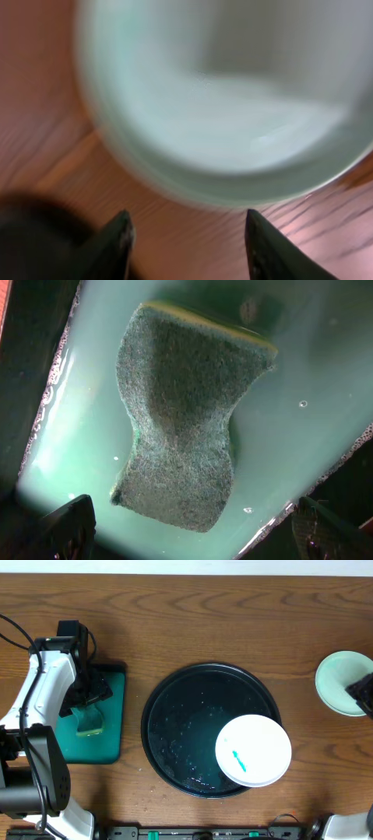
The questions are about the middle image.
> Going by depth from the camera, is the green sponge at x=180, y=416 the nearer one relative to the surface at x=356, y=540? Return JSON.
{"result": false}
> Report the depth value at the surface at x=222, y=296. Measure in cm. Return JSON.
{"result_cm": 12.4}
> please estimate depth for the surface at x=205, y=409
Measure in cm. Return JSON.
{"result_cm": 13.2}
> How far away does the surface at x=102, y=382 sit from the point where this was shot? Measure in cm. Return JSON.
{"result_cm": 15.3}
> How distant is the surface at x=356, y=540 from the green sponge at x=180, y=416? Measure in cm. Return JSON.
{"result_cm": 9.2}
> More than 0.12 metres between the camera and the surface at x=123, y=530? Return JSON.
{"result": true}
